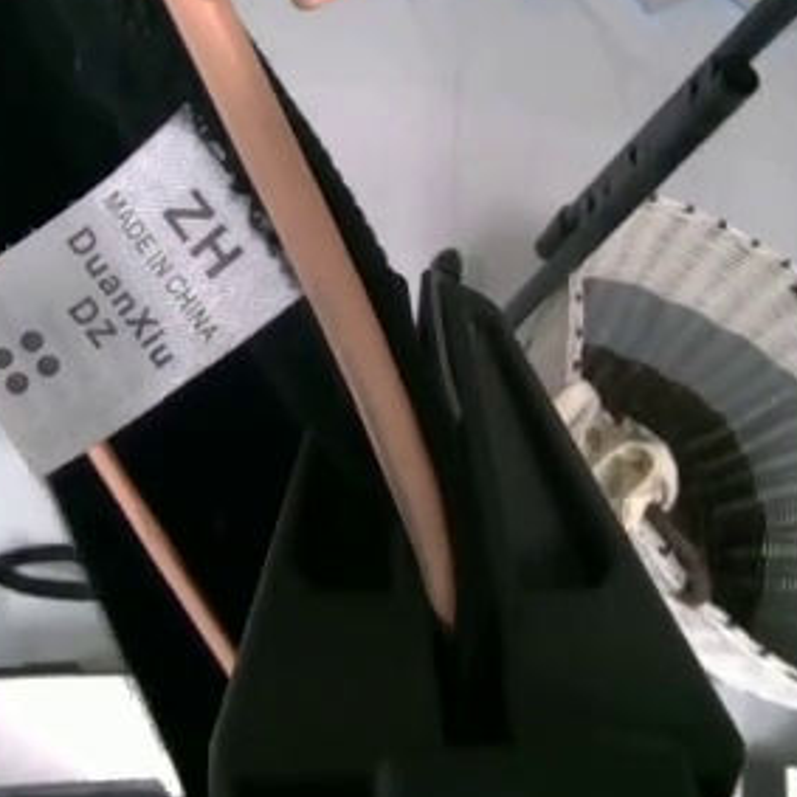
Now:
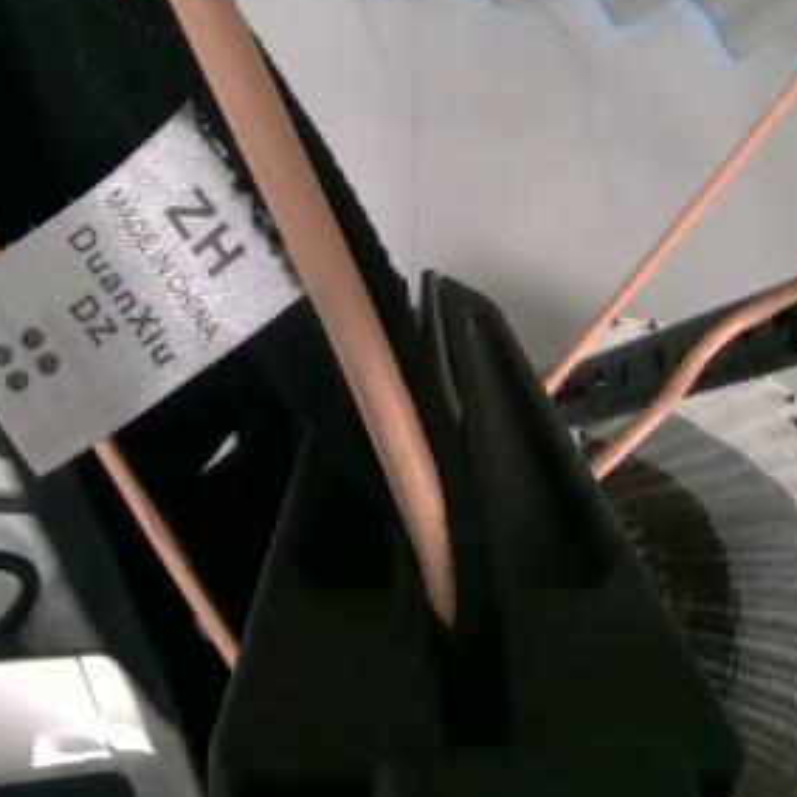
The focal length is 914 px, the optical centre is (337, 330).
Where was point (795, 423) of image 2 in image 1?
[793, 292]
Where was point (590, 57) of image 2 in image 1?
[622, 41]
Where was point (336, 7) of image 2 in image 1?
out of view
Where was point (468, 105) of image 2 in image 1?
[508, 80]
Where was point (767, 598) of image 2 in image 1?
[786, 497]
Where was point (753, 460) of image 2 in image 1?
[764, 350]
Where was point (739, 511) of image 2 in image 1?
[758, 415]
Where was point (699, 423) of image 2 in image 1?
[711, 316]
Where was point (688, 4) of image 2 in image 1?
out of view
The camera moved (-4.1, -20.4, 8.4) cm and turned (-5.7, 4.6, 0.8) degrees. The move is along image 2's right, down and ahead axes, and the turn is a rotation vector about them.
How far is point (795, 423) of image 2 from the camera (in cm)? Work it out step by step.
Same point in image 1: (793, 292)
Lens distortion: small
Without the rotation = (793, 292) rotated by (5.7, -4.6, -0.8) degrees = (707, 197)
Shift in y = 197 - 423 = -226 px
Pixels from centre = 197 - 330 = -133 px
Depth = (focal length * move down - pixels from centre * move ahead) / shift = (914 * (-20.4) - (-133) * 8.4) / (-226) = (-18645.6 - (-1117.2)) / (-226) = -17528.4 / (-226) = 77.6 cm
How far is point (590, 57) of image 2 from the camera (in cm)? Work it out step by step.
Same point in image 1: (622, 41)
Lens distortion: small
Without the rotation = (622, 41) rotated by (5.7, -4.6, -0.8) degrees = (548, -59)
Shift in y = -59 - 57 = -116 px
Pixels from centre = -59 - 330 = -389 px
Depth = (focal length * move down - pixels from centre * move ahead) / shift = (914 * (-20.4) - (-389) * 8.4) / (-116) = (-18645.6 - (-3267.6)) / (-116) = -15378 / (-116) = 132.6 cm
